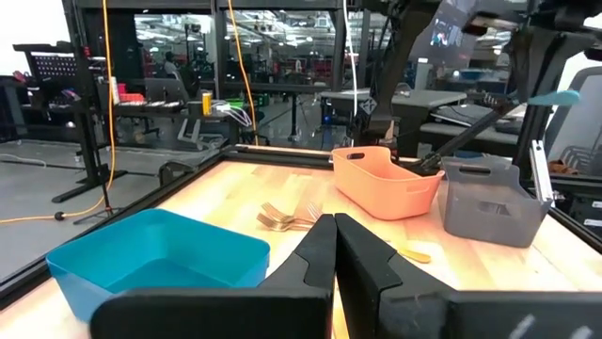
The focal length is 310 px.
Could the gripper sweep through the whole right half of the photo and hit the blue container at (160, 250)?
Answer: no
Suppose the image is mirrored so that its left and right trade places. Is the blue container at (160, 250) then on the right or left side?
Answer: right
